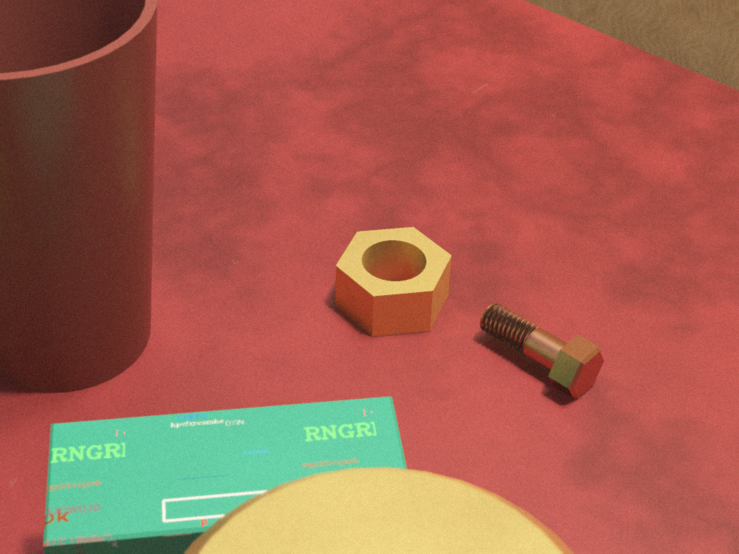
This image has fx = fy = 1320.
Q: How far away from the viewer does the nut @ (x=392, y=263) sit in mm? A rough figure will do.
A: The distance from the camera to the nut @ (x=392, y=263) is 431 millimeters.
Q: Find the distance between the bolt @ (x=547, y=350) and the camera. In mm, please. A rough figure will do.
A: The bolt @ (x=547, y=350) lies at roughly 395 millimeters from the camera.
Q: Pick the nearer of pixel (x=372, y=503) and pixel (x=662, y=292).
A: Pixel (x=372, y=503) and pixel (x=662, y=292) differ in depth, and the closer of them is pixel (x=372, y=503).
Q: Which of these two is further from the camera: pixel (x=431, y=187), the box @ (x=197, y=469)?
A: Out of pixel (x=431, y=187) and the box @ (x=197, y=469), the one further from the camera is pixel (x=431, y=187).
